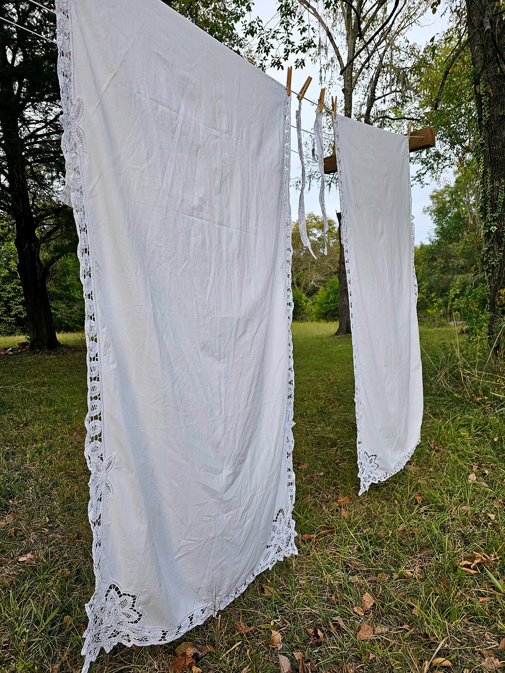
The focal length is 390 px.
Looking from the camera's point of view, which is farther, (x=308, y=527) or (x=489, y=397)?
(x=489, y=397)

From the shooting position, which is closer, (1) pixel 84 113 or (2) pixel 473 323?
(1) pixel 84 113

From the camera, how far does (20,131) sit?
17.0 feet

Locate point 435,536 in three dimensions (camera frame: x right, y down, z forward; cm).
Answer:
(95, 103, 202)

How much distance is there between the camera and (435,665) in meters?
1.39

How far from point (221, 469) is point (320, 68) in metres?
8.23

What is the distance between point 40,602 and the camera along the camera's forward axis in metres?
1.65

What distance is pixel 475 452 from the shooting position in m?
2.69

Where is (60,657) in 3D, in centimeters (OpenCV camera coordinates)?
(-70, 117, 142)

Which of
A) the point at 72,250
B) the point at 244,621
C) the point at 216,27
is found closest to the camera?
the point at 244,621

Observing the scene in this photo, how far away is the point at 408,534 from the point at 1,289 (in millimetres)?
13471

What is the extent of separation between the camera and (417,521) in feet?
6.98

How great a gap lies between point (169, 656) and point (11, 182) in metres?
6.75

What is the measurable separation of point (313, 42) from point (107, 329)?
21.8 feet

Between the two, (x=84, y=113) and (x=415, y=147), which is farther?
(x=415, y=147)

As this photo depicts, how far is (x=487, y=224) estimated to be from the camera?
3.62 m

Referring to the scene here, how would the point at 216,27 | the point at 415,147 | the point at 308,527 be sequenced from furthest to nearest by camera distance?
the point at 216,27, the point at 415,147, the point at 308,527

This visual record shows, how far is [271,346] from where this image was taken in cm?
175

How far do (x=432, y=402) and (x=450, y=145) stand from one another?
24.0 ft

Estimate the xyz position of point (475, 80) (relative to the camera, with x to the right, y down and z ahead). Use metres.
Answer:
(2.02, -2.33, 3.55)

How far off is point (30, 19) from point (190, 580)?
5.79 metres

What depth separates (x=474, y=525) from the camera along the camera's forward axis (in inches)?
81.7

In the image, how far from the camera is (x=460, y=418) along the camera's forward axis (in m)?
3.07
